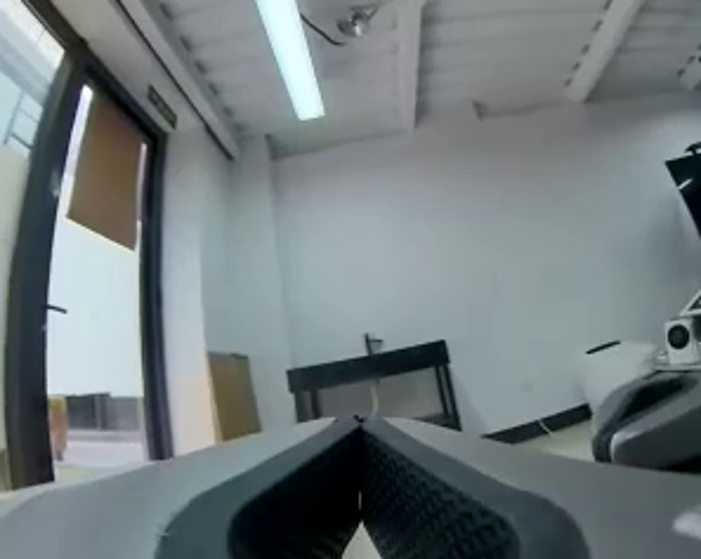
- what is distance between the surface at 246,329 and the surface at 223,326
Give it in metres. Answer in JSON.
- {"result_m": 0.30}
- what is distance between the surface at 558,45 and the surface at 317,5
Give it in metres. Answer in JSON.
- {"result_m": 2.08}
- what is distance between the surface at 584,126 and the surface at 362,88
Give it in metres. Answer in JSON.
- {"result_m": 2.20}
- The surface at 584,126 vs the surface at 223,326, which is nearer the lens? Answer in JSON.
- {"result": "surface at 223,326"}
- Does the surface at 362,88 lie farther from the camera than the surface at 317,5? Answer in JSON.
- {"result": true}
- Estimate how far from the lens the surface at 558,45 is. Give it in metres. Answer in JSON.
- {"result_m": 2.37}
